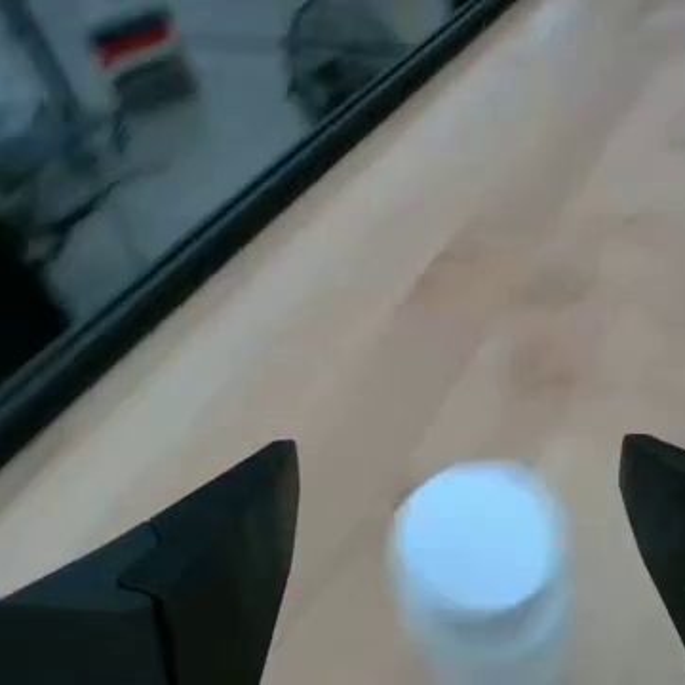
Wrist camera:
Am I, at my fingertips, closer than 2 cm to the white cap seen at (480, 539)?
No

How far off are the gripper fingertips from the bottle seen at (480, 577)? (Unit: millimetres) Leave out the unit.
34

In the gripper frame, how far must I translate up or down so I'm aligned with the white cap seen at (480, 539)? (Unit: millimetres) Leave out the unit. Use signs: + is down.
30

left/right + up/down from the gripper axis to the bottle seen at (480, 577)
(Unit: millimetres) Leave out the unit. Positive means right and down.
7, 33

